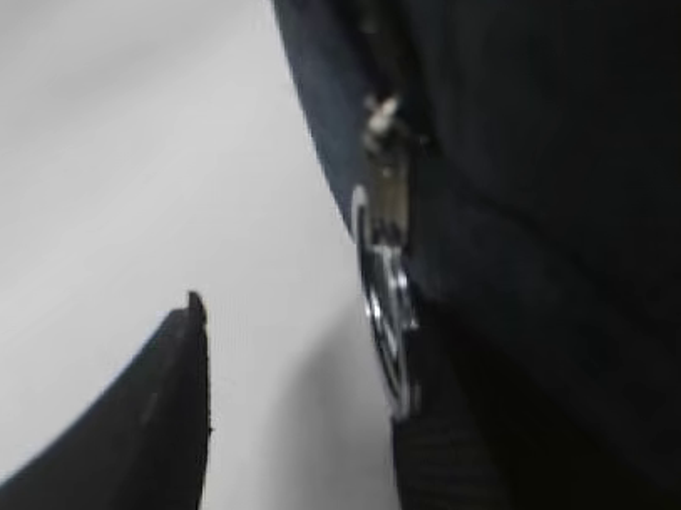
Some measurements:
Operator: How far does the spot at pixel (139, 223) lie from the point of view of this shot?
Robot: 19.7 centimetres
Operator: Guess how far the spot at pixel (265, 87) is from the lens.
Robot: 21.0 centimetres
Operator: What is the distance between the camera and the spot at pixel (278, 258)?
Robot: 18.6 centimetres
Operator: distance from camera to the spot at pixel (298, 298)?
Robot: 18.1 centimetres
Operator: how far apart the spot at pixel (265, 87) and the spot at pixel (474, 474)
Robot: 14.8 centimetres
Operator: For the log: distance between the spot at pixel (278, 258) and the spot at pixel (51, 316)?
Robot: 5.5 centimetres
Operator: Checking: how far is the spot at pixel (30, 208) from my camera right now?
Robot: 20.5 centimetres
